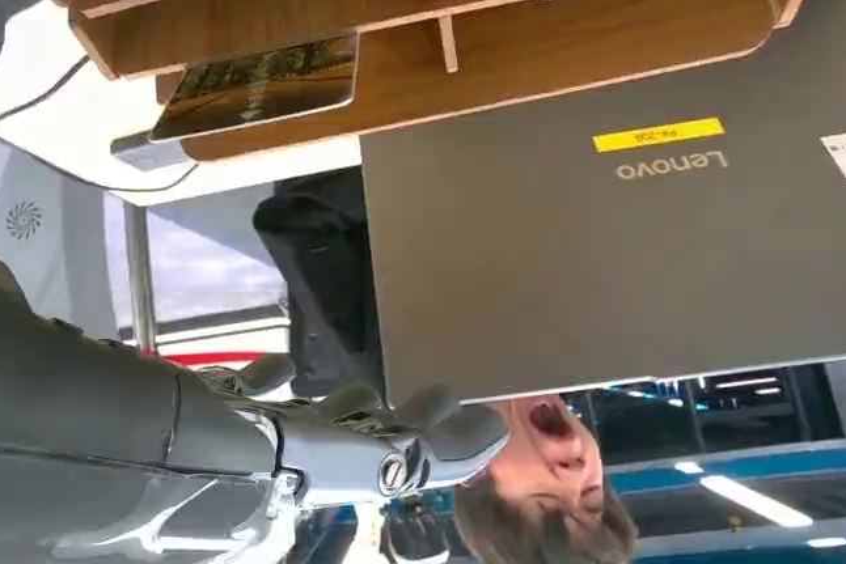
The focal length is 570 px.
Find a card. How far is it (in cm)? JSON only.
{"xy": [261, 83], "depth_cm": 15.2}
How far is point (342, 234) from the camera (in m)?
0.708
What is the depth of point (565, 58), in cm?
17.7
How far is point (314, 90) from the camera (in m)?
0.142
